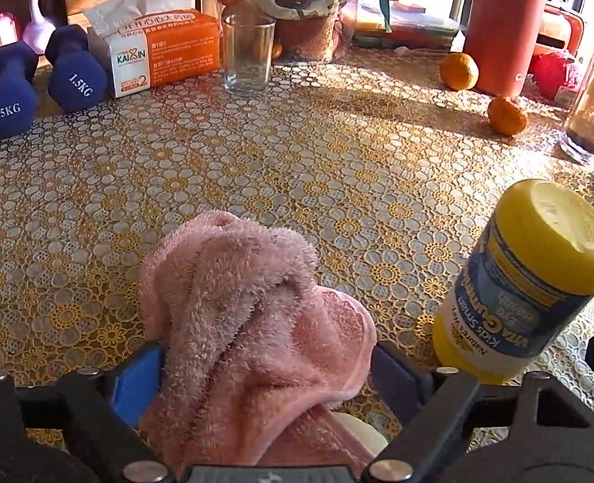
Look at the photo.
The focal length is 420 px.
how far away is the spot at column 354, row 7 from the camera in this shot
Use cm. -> Depth: 49 cm.
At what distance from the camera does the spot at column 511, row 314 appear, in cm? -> Close to 16 cm.
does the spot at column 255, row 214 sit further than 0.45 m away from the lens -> no
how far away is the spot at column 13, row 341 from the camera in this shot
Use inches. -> 8 in.
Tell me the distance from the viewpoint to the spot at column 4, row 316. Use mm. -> 211 mm from the camera.
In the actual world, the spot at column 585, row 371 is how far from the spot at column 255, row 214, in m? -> It comes to 0.26 m.
